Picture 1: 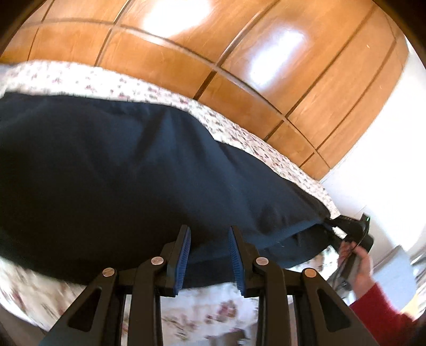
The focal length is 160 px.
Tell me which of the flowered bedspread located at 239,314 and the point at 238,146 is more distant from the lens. The point at 238,146
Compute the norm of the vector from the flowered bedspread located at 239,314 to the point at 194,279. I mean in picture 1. 6 cm
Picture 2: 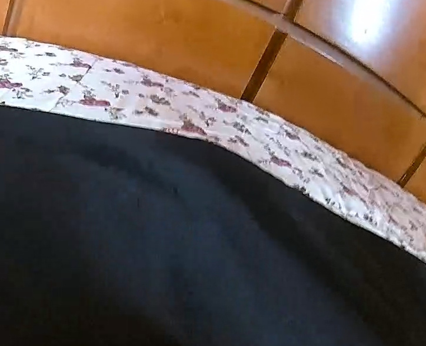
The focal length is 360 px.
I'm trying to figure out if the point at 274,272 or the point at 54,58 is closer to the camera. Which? The point at 274,272
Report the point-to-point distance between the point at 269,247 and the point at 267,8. 44 cm
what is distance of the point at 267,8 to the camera 51 cm
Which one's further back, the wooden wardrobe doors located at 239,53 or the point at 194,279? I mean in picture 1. The wooden wardrobe doors located at 239,53
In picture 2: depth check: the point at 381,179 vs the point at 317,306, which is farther The point at 381,179
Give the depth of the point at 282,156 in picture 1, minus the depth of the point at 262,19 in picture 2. 18 cm
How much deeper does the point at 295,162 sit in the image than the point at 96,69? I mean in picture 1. 56 cm
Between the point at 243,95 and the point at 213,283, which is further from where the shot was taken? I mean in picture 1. The point at 243,95
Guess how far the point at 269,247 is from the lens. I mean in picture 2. 19 cm
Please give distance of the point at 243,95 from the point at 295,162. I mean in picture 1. 53 cm
